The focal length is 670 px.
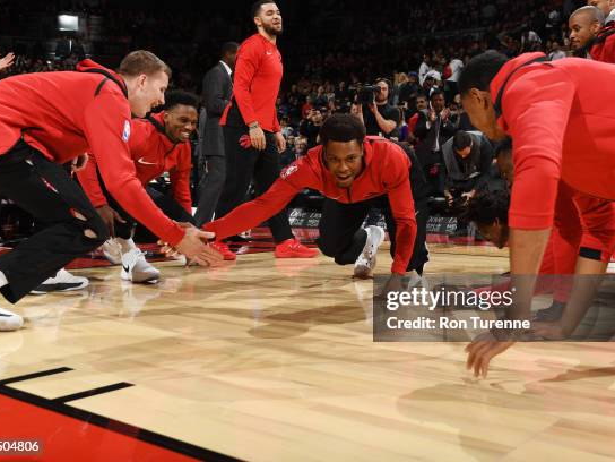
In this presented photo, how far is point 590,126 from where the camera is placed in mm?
1849

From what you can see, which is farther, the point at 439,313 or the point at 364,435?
the point at 439,313

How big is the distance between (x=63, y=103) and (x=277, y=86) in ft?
8.14

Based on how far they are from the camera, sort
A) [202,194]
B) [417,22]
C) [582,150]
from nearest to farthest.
[582,150] → [202,194] → [417,22]

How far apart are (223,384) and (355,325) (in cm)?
101

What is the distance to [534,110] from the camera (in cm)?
163

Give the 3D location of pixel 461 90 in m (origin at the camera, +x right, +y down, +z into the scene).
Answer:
(0.46, -0.42, 2.00)

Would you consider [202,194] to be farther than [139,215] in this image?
Yes

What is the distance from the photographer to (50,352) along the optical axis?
2.36 meters

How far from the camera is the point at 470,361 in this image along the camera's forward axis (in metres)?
1.71

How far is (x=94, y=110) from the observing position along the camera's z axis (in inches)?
105

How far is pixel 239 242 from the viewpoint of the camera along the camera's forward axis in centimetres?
648

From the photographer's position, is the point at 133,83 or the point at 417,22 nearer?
the point at 133,83

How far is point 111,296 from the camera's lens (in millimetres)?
3562

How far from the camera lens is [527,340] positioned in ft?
7.47

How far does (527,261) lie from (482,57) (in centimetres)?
69

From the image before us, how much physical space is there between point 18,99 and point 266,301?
147 centimetres

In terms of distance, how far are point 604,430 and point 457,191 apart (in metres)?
4.96

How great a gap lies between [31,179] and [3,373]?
0.93 meters

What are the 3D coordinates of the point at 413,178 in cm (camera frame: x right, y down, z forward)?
(62, -31, 394)

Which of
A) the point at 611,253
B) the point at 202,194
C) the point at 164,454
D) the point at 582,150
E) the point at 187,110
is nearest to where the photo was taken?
the point at 164,454

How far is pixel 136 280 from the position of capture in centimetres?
400

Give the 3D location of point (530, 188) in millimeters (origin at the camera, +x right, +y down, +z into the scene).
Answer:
(512, -97, 1542)
